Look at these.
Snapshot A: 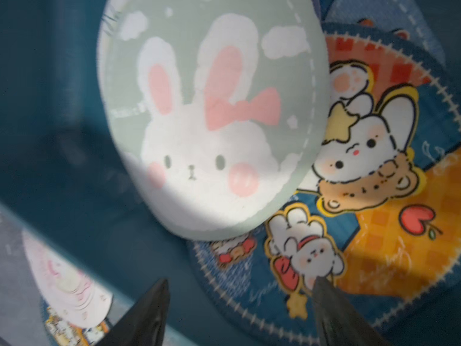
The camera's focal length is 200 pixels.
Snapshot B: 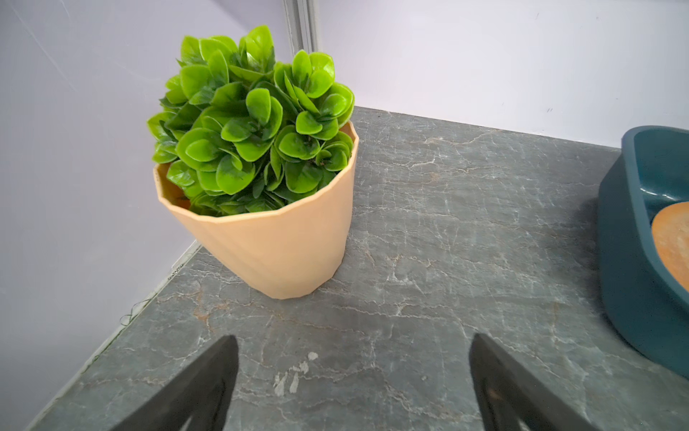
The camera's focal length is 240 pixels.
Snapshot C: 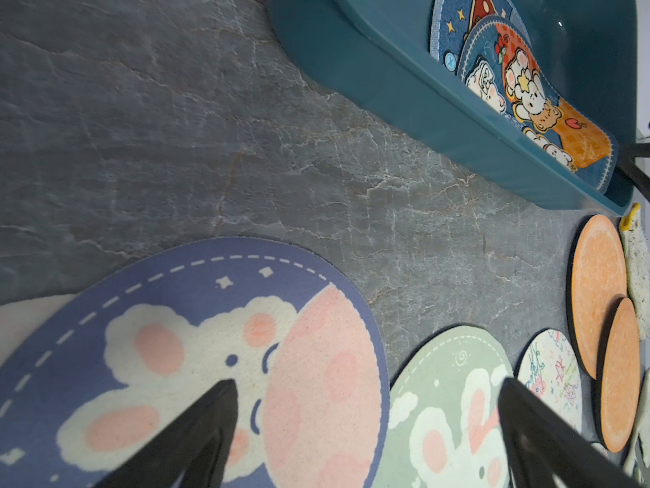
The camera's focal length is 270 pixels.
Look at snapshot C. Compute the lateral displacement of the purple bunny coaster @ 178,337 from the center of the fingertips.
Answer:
left by 3.1 inches
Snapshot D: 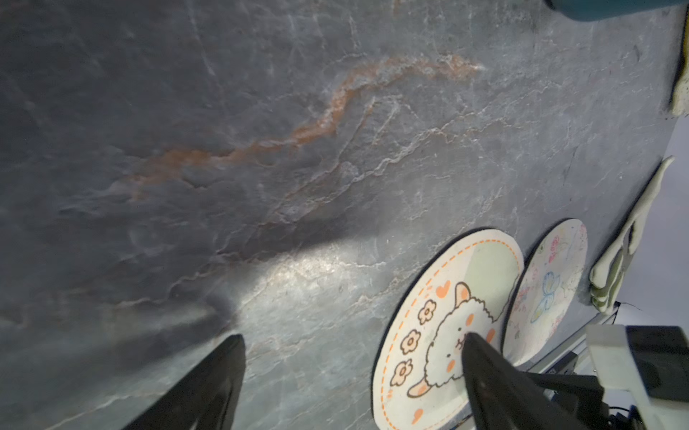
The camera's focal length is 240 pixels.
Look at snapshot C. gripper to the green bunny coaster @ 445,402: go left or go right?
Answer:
right
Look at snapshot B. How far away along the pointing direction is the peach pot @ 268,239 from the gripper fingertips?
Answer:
around 2.2 inches
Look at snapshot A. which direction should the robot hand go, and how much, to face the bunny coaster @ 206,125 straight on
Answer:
left by 0.8 inches and up by 2.3 inches
